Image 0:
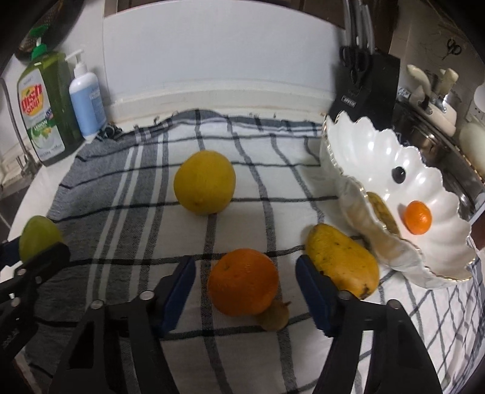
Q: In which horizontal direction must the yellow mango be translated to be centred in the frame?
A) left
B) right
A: A) left
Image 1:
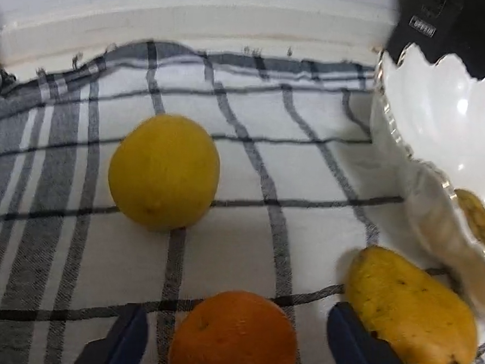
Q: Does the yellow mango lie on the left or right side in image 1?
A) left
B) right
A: B) right
